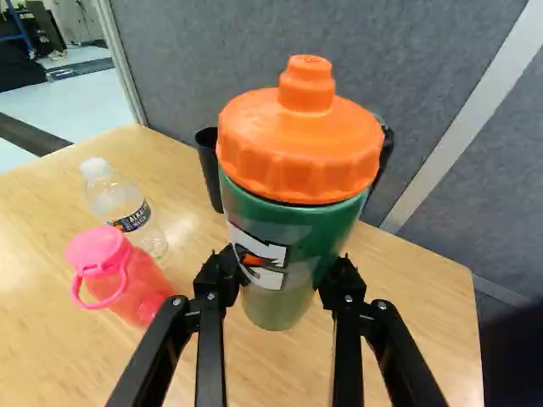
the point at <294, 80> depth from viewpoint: 6.5cm
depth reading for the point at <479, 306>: 51.0cm
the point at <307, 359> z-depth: 29.0cm
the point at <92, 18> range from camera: 419.9cm
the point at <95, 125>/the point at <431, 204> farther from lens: the point at <95, 125>
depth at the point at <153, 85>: 59.7cm
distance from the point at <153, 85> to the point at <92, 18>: 644.4cm
